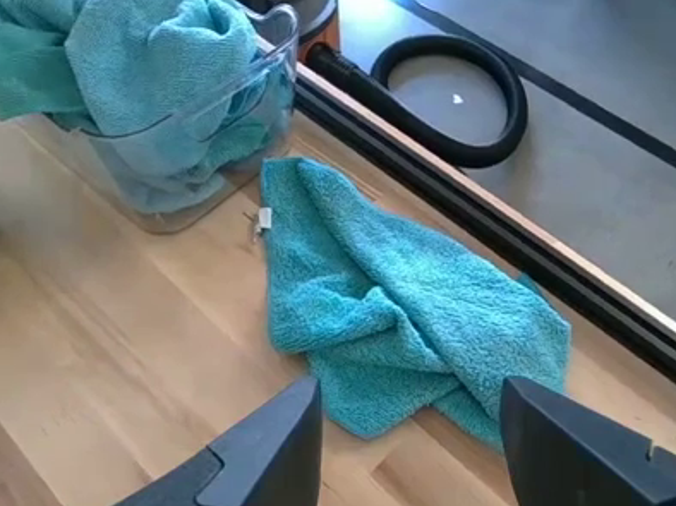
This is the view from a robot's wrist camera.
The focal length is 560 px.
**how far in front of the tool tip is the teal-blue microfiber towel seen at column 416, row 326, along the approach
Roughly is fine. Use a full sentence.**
Measured along the approach axis, the fingertips are short of the teal-blue microfiber towel seen at column 416, row 326 by 9 in.

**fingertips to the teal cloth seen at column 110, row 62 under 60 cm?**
Yes.

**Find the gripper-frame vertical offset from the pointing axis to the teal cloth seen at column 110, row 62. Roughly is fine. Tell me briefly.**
It's 3 in up in the gripper's frame.

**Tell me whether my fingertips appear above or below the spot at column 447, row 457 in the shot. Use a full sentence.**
The fingertips appear above the spot at column 447, row 457 in the shot.

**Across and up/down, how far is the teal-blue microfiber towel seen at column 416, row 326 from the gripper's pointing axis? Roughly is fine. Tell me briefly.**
It's 1 in to the right and 3 in down.

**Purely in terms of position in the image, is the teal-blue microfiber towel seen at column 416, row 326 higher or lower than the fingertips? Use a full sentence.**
In the image, the teal-blue microfiber towel seen at column 416, row 326 appears higher than the fingertips.

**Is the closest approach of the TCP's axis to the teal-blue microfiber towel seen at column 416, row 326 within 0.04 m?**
No.

